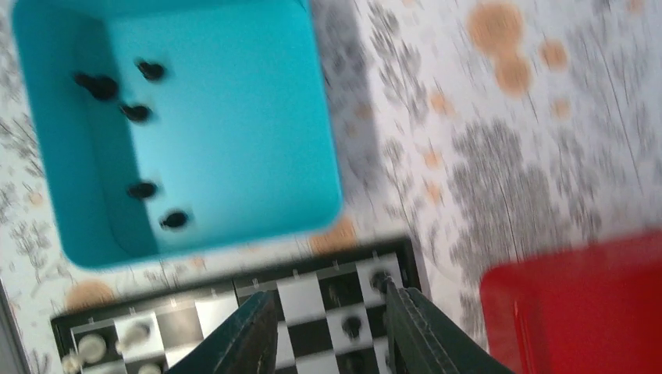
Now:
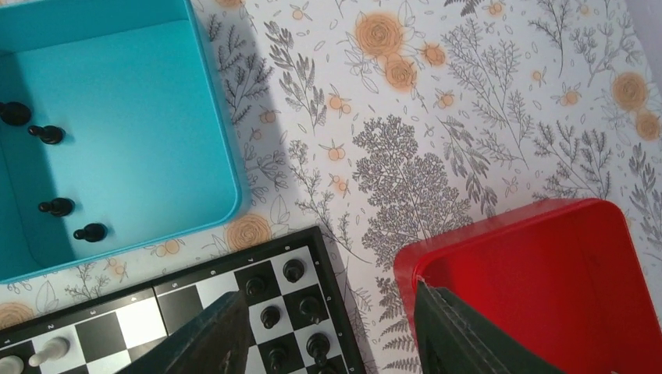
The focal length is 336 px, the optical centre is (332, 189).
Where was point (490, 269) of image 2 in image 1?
[584, 299]
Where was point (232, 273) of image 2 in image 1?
[314, 274]
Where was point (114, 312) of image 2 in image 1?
[193, 302]
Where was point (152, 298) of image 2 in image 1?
[231, 292]
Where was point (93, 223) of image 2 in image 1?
[176, 211]
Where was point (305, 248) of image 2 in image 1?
[393, 257]
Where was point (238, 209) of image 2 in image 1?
[336, 216]
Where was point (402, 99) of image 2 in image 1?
[511, 103]
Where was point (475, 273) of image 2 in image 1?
[567, 302]
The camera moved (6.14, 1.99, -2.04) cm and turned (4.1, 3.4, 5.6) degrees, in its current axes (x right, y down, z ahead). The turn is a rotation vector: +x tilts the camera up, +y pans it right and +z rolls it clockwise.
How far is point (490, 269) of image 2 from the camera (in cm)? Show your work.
Match in image 1: (584, 299)
Lens distortion: small
Without the rotation = (584, 299) rotated by (-4.1, -3.4, -5.6) degrees = (570, 297)
Parallax in x = 570 - 490 = 80 px
Pixels from centre = 570 - 332 = 238 px
Depth = (focal length · move right - pixels from centre · move ahead) / parallax = (336 · 6.14 - 238 · (-2.04)) / 80 = (2063.04 - (-485.52)) / 80 = 2548.56 / 80 = 31.9 cm
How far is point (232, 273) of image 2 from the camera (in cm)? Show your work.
Match in image 1: (314, 274)
Lens distortion: small
Without the rotation = (314, 274) rotated by (-4.1, -3.4, -5.6) degrees = (303, 303)
Parallax in x = 303 - 232 = 71 px
Pixels from centre = 303 - 332 = -29 px
Depth = (focal length · move right - pixels from centre · move ahead) / parallax = (336 · 6.14 - (-29) · (-2.04)) / 71 = (2063.04 - 59.16) / 71 = 2003.88 / 71 = 28.2 cm
